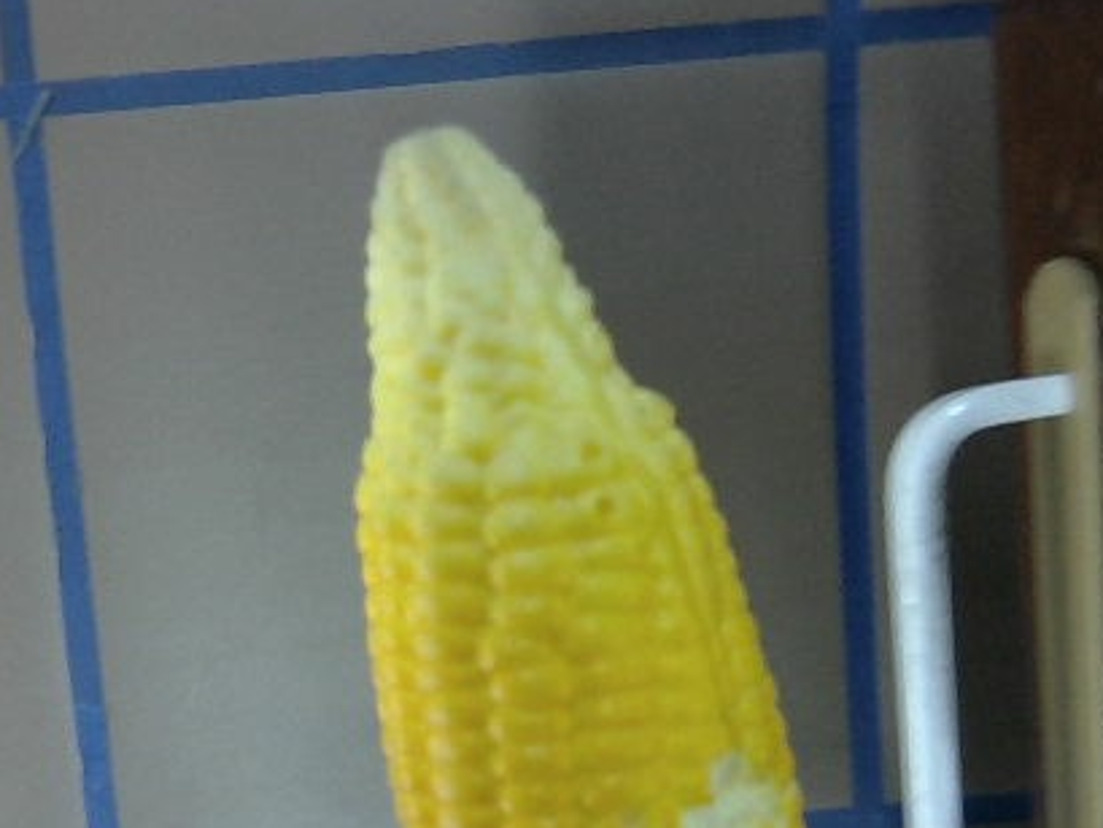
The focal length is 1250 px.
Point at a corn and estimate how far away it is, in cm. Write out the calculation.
Location: (583, 729)
Edge pixels: (381, 725), (756, 631)
Size in pixels = √((756 − 381)² + (725 − 631)²) = 387 px
Actual size ≈ 4.1 cm
Depth = focal length × actual size / size in pixels = 1250 × 4.1 / 387 = 13.2 cm
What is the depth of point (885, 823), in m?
0.415
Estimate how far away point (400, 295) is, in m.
0.131
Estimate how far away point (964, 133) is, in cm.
38.5
